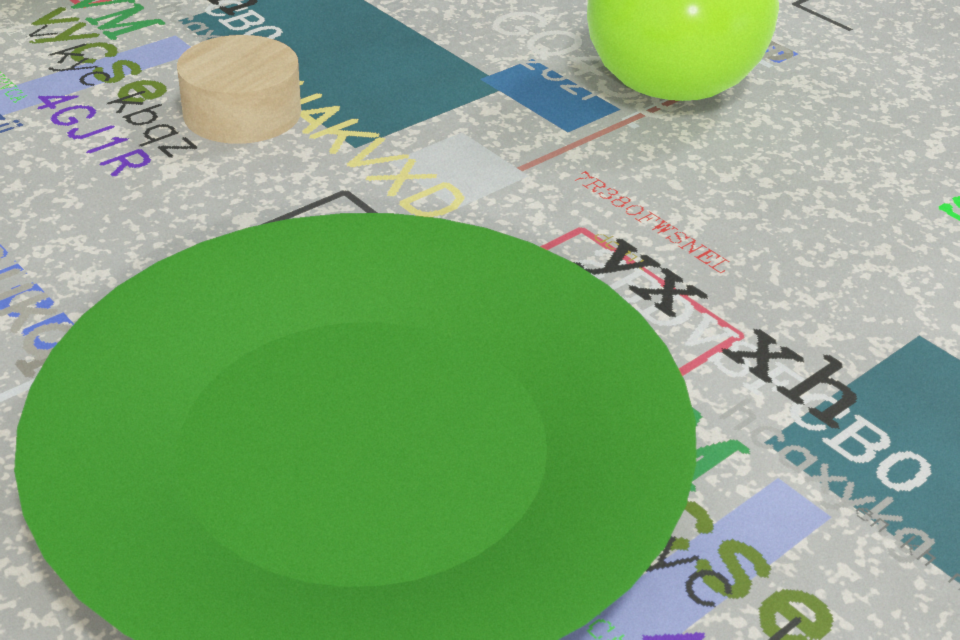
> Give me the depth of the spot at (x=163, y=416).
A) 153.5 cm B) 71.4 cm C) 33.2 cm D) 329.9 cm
C
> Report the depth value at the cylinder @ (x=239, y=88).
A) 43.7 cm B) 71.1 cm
A
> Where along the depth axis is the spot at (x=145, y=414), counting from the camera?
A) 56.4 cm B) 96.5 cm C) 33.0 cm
C
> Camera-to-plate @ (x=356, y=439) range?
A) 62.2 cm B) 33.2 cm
B
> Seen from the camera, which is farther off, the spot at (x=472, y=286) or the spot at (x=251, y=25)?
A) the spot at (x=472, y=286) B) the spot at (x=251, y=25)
B
